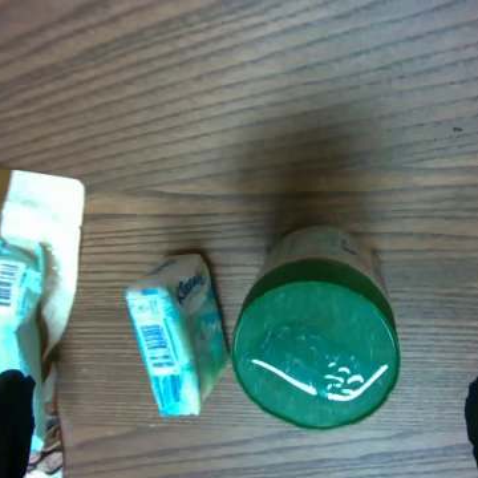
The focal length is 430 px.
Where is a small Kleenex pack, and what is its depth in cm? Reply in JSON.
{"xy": [174, 311], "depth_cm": 20.8}
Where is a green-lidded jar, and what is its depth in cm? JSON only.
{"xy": [315, 349], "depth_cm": 16.5}
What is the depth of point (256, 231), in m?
0.24
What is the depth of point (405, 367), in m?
0.25
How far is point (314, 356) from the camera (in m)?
0.17
